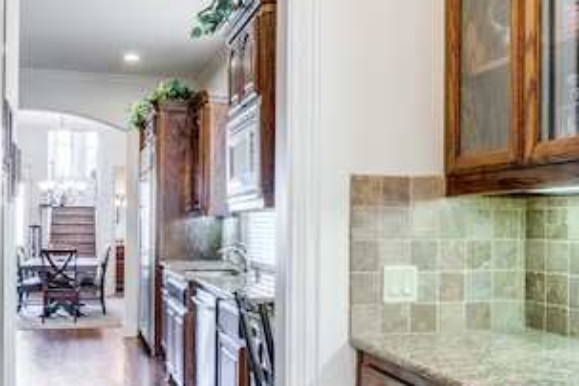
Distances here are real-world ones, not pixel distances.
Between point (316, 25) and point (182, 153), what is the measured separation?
395 cm

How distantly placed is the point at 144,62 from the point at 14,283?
12.7ft

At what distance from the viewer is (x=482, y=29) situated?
1.96 m

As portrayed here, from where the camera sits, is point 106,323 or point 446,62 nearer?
point 446,62

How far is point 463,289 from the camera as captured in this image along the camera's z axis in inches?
82.0

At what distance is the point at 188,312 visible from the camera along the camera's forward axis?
434cm

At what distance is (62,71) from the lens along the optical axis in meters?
7.10

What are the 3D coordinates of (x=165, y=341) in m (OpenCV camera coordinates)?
(-1.04, 1.24, 5.39)

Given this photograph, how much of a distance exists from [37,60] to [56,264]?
3.40 meters

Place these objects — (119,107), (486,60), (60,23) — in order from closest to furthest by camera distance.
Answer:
1. (486,60)
2. (60,23)
3. (119,107)

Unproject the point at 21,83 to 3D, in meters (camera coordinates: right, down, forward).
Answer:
(-2.87, -1.17, 7.05)

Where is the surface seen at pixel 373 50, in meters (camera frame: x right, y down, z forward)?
(0.25, -0.43, 2.07)

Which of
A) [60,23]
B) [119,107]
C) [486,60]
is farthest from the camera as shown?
[119,107]

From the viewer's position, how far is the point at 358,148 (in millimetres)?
2034

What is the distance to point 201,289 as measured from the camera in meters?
3.94

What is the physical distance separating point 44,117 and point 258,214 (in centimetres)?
749

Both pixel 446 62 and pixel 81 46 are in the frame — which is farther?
pixel 81 46

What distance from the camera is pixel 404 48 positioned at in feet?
6.88

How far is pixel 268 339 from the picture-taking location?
2304 millimetres

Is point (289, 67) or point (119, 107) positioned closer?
point (289, 67)

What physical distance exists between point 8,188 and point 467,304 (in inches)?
88.3

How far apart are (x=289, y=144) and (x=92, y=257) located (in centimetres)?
1159

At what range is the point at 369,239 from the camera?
2.01m
